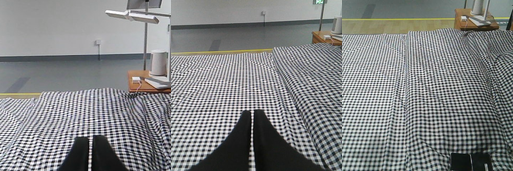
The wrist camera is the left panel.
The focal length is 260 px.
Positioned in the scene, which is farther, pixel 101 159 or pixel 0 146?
pixel 0 146

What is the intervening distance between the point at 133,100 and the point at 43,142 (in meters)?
0.60

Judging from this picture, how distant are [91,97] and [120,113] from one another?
242 millimetres

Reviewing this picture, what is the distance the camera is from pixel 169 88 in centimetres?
169.1

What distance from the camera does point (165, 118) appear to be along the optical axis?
1128 millimetres

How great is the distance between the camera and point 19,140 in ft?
3.20

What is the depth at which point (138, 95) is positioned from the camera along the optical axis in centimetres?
148.3

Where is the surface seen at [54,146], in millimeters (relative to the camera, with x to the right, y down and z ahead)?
(-109, 215, 909)

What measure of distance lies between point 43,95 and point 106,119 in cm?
53.4

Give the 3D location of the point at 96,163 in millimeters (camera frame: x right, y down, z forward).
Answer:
(4, 28, 93)

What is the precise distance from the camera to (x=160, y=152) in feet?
2.95

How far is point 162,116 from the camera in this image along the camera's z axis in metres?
1.15

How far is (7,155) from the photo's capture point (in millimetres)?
895

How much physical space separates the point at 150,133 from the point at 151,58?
101.6 cm

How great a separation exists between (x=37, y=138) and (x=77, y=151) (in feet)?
2.99

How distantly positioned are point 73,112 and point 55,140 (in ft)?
0.83

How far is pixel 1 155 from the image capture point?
101.5 centimetres

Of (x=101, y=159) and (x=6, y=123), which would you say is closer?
(x=101, y=159)

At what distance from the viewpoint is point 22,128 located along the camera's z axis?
1089 millimetres

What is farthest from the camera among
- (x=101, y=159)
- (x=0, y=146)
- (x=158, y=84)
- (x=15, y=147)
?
(x=158, y=84)

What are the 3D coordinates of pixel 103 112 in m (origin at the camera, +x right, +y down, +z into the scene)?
(0.078, 0.119, 1.135)

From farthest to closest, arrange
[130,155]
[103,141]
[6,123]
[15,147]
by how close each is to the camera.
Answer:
1. [6,123]
2. [15,147]
3. [130,155]
4. [103,141]

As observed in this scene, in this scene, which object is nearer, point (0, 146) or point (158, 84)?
point (0, 146)
